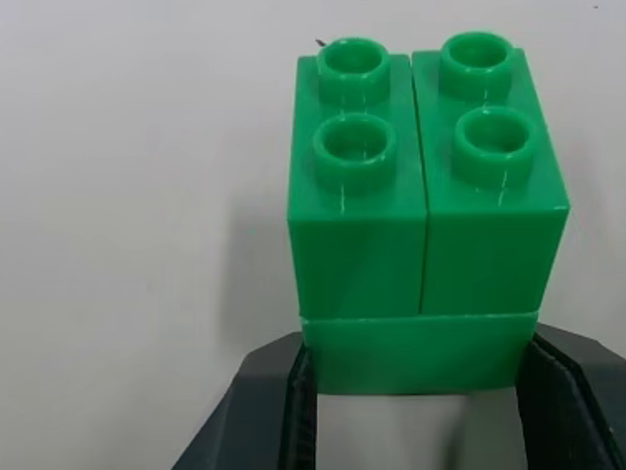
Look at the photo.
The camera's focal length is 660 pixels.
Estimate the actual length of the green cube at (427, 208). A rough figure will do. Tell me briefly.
close to 5 centimetres

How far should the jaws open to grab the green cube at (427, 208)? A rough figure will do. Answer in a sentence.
It measures about 3 centimetres.

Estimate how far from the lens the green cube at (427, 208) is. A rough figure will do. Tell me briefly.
8 centimetres from the camera.

